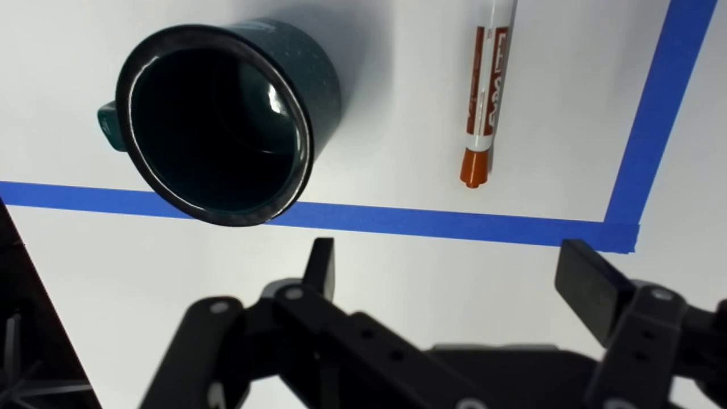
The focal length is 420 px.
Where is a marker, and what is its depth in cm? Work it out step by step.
Position in the image: (486, 90)
Edge pixels: (469, 90), (501, 95)
Size in pixels = √((501 − 469)² + (95 − 90)²) = 32 px
Real size ≈ 1.9 cm
Depth = focal length × real size / size in pixels = 420 × 1.9 / 32 = 24.9 cm
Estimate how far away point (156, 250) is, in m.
0.369
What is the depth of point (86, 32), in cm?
28.3
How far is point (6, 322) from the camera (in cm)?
159.0
